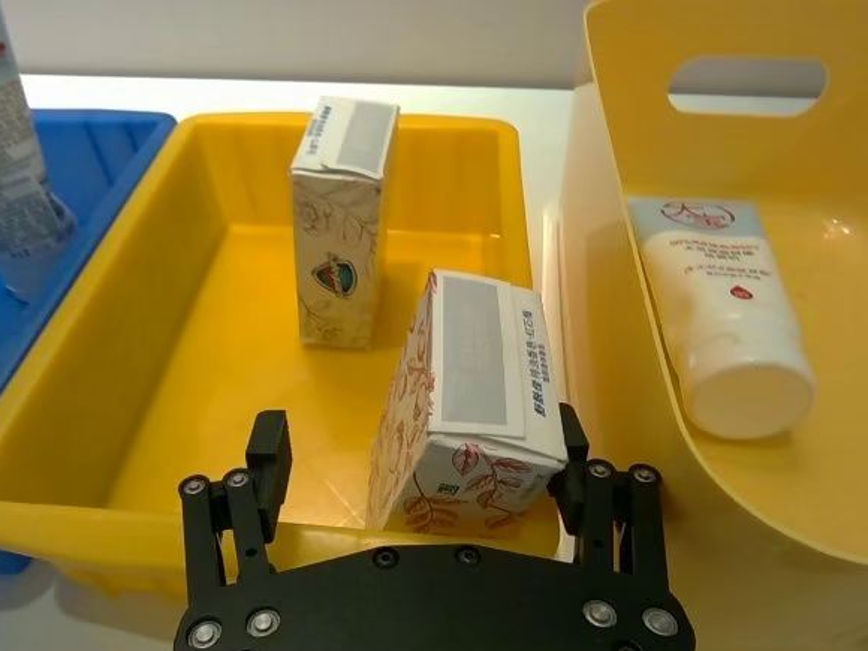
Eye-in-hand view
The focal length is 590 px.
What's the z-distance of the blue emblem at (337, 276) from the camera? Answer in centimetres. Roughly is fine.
24 cm.

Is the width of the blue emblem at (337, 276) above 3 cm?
No.

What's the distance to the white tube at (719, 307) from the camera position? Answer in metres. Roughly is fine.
0.24 m.

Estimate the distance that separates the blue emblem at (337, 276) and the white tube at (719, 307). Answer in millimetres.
160 mm.

